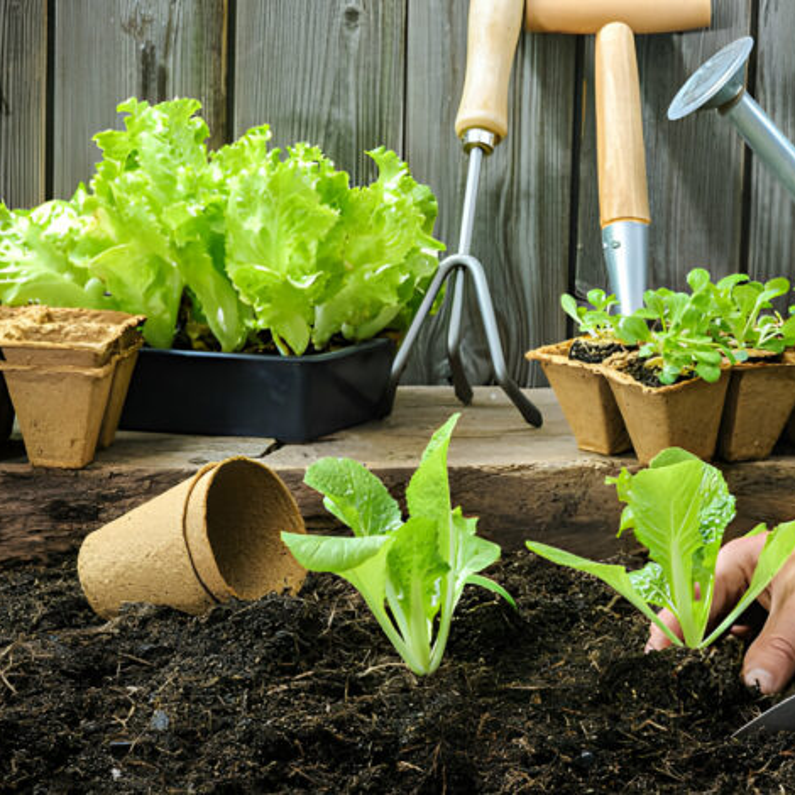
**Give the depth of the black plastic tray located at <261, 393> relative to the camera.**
I'd estimate 1.022 m.

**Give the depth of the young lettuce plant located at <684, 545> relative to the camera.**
I'd estimate 0.808 m.

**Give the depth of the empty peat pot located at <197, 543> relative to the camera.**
I'd estimate 0.847 m.

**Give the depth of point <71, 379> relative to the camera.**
I'd estimate 0.932 m.

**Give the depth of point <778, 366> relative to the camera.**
I'd estimate 0.993 m.

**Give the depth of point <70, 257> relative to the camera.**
I'd estimate 1.036 m.

